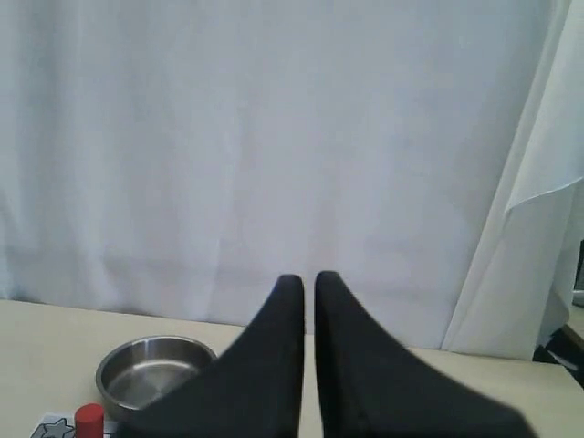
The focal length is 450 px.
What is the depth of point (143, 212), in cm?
85.7
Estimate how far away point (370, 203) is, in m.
0.826
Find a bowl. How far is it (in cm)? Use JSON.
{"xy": [108, 376], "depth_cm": 68.9}
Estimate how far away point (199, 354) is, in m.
0.758
